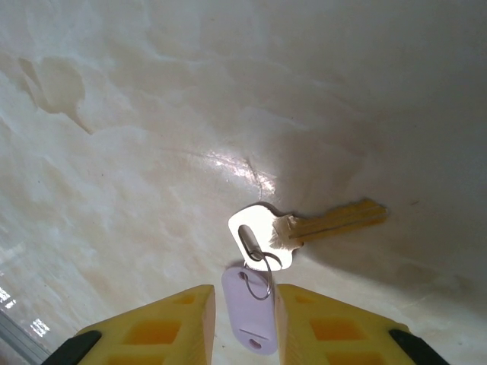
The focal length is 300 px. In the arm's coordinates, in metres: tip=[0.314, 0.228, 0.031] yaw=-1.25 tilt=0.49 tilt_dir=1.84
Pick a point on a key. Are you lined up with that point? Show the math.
Key: at (279, 235)
Spot straight below the gripper: (271, 260)
Gap right in the image ≈ 0.002 m
Gap up in the image ≈ 0.012 m
Image right, in the arm's axes = (cos(yaw), sin(yaw)) = (cos(-1.25), sin(-1.25)) = (0.315, -0.949)
Image up, in the arm's axes = (-sin(yaw), cos(yaw)) = (0.949, 0.315)
Move = gap right × image right + gap up × image up = 0.002 × (0.315, -0.949) + 0.012 × (0.949, 0.315) = (0.012, 0.002) m
Goal = tip + move = (0.314, 0.228) + (0.012, 0.002) = (0.326, 0.230) m
Distance to move = √(0.012² + 0.002²) = 0.012 m
Lined up (within 0.02 m)? 0.012 < 0.02, so yes
